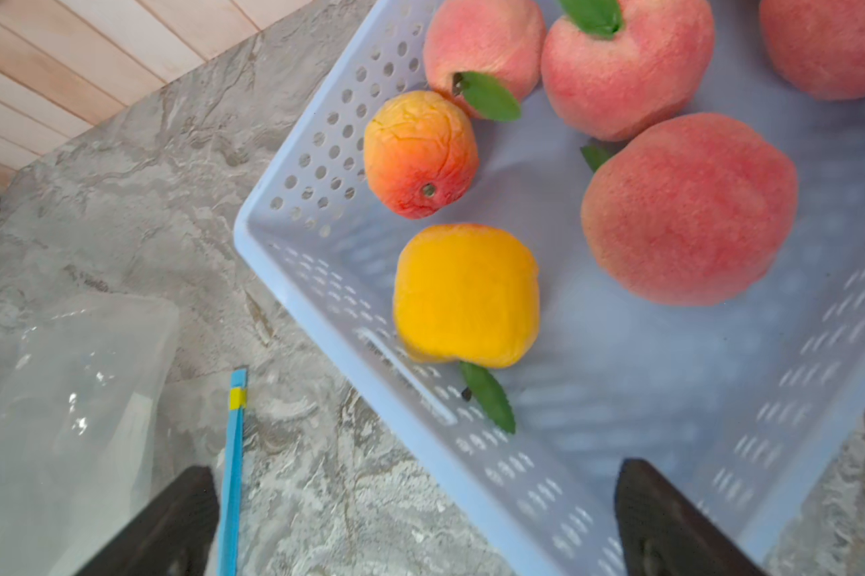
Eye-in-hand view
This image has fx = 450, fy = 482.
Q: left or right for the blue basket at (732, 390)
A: right
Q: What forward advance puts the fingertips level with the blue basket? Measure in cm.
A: 8.7 cm
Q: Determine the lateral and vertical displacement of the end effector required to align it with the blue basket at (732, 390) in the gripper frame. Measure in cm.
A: right 14.0 cm; down 5.7 cm
